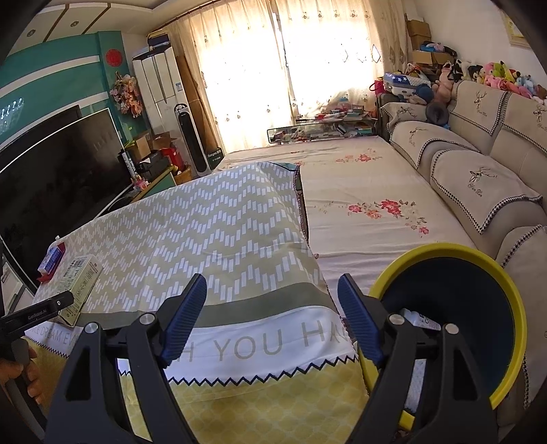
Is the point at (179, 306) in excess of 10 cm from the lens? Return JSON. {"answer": false}
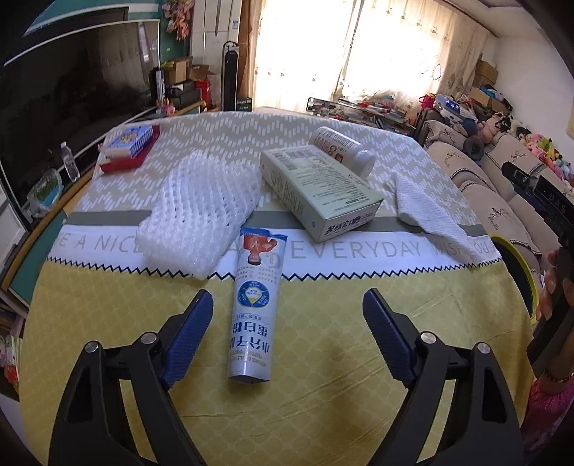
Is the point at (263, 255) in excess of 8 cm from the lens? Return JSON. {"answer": true}
